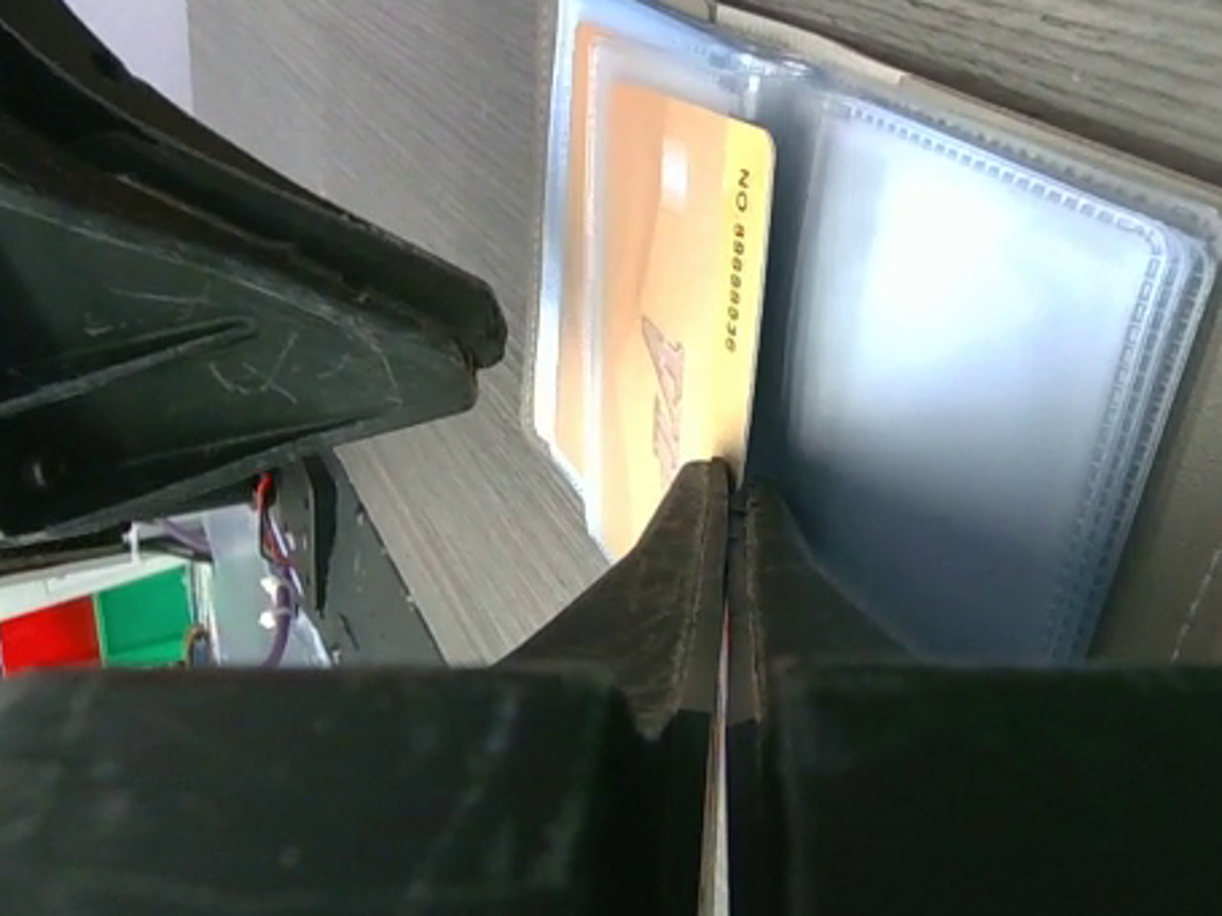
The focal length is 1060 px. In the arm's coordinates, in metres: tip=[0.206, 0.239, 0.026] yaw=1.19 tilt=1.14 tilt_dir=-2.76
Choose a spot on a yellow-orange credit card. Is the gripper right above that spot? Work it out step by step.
Yellow-orange credit card: pixel (686, 189)
Spot straight below the gripper: (806, 477)
Gap right in the image ≈ -0.010 m
Gap up in the image ≈ 0.042 m
Image right, in the arm's axes = (cos(yaw), sin(yaw)) = (cos(1.19), sin(1.19)) = (0.372, 0.928)
Image up, in the arm's axes = (-sin(yaw), cos(yaw)) = (-0.928, 0.372)
Move = gap right · image right + gap up · image up = -0.010 · (0.372, 0.928) + 0.042 · (-0.928, 0.372) = (-0.043, 0.006) m
Goal = tip + move = (0.206, 0.239) + (-0.043, 0.006) = (0.163, 0.245) m
Length of the move = √((-0.043)² + 0.006²) = 0.043 m
Lined up (within 0.02 m)? 0.043 ≥ 0.02, so no
